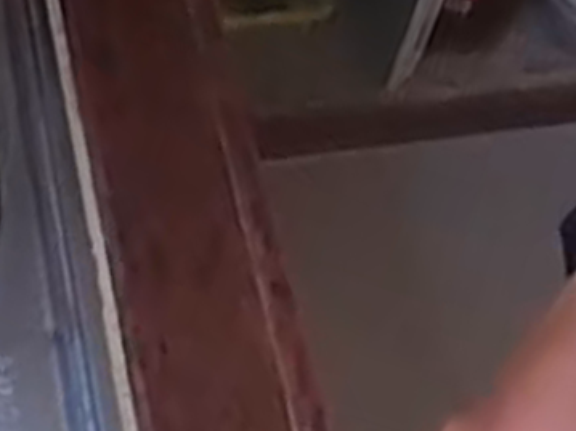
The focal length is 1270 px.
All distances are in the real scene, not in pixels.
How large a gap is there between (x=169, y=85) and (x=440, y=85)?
96.5cm

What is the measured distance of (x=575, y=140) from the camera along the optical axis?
5.552 feet

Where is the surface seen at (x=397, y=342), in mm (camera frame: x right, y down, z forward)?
(145, 171, 1777)

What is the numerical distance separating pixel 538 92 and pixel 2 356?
1.168m

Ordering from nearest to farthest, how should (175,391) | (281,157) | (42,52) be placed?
1. (175,391)
2. (42,52)
3. (281,157)

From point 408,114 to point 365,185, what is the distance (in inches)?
4.77

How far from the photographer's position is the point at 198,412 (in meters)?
0.542

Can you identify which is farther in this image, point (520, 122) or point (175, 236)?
point (520, 122)

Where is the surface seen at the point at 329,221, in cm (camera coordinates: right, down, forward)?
(5.2, 0.8, 167.2)

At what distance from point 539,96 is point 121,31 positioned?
42.71 inches

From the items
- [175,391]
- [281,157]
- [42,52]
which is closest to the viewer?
[175,391]

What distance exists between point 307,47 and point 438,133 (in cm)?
25.8

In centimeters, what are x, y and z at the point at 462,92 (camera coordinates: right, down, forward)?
(21.1, -15.2, 158.7)

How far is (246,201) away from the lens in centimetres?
58.7

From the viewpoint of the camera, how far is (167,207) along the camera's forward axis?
0.584 m

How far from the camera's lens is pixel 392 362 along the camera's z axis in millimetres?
1782

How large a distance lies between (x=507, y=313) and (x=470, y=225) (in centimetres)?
14.8

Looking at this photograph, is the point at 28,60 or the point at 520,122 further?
the point at 520,122

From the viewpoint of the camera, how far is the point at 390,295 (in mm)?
1749

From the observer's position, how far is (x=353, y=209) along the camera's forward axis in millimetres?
1678

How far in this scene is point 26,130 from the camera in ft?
2.019

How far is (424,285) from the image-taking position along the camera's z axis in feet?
5.755

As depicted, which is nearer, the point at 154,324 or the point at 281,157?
the point at 154,324
